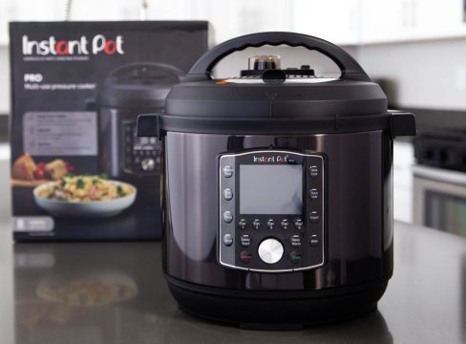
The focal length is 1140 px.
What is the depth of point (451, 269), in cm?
168.7
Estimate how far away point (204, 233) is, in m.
1.381
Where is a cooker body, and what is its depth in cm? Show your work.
Pixel: (342, 210)
Edge pixels: (164, 210), (391, 210)
Apparent size = 391 − 164 = 227 px
Real size ≈ 27.4 cm
Distance = focal length × real size / apparent size = 1140 × 27.4 / 227 = 137.6 cm
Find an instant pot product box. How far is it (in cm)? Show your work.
Pixel: (92, 124)
Edge pixels: (63, 239), (116, 23)
Apparent size = √((116 − 63)² + (239 − 23)²) = 222 px
Real size ≈ 36.4 cm
Distance = focal length × real size / apparent size = 1140 × 36.4 / 222 = 186.9 cm
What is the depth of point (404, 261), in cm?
173.9
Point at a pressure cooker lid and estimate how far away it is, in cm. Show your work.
Pixel: (272, 94)
Edge pixels: (140, 117), (412, 115)
Apparent size = √((412 − 140)² + (117 − 115)²) = 272 px
Real size ≈ 32.3 cm
Distance = focal length × real size / apparent size = 1140 × 32.3 / 272 = 135.4 cm
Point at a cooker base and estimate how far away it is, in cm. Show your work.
Pixel: (277, 305)
Edge pixels: (180, 305), (376, 303)
Apparent size = √((376 − 180)² + (305 − 303)²) = 196 px
Real size ≈ 23.8 cm
Distance = focal length × real size / apparent size = 1140 × 23.8 / 196 = 138.4 cm
